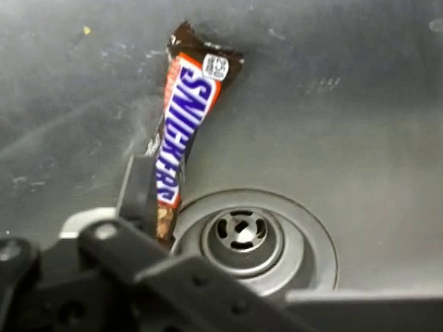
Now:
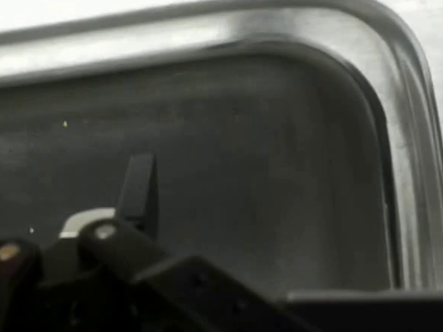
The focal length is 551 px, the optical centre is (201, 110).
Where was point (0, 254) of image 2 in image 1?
on the gripper
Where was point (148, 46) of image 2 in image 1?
out of view
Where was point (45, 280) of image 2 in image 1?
on the gripper
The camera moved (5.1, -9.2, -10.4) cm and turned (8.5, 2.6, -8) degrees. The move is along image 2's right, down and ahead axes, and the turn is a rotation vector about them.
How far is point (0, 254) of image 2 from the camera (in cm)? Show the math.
In image 1: it moves with the camera, so can't triangulate
Depth by eye: about 10.7 cm
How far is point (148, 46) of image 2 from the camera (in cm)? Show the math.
In image 1: out of view, so can't triangulate
Depth by eye: about 23.7 cm
